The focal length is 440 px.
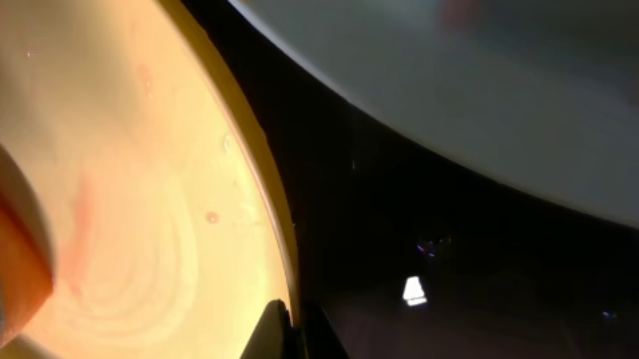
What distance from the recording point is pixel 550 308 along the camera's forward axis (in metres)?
0.09

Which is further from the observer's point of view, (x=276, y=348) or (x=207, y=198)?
(x=207, y=198)

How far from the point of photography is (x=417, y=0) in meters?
0.07

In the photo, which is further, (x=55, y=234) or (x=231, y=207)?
(x=55, y=234)

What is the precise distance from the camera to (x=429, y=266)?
94mm

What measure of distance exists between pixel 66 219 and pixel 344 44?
0.10 meters

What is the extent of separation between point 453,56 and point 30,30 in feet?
0.31

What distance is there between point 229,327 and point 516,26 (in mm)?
96

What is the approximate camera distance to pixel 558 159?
66 millimetres

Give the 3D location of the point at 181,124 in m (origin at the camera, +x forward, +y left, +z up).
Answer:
(0.093, 0.030, 0.012)

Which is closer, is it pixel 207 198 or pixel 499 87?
pixel 499 87

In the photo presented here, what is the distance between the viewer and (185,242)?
0.11m

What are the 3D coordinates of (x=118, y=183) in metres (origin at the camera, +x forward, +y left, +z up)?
(0.108, 0.052, -0.001)

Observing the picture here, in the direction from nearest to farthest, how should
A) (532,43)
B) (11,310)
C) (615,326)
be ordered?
(532,43), (615,326), (11,310)

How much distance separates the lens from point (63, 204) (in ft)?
0.39

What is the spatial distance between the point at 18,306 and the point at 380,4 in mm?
132

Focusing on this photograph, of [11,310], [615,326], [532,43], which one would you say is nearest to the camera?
[532,43]

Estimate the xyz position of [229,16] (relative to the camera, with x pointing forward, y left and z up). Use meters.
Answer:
(0.081, 0.017, 0.031)

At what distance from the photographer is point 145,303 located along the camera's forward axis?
0.12 metres

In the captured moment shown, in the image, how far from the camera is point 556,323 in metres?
0.09

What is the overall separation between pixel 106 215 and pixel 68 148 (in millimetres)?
20

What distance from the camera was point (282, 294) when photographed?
3.98 inches
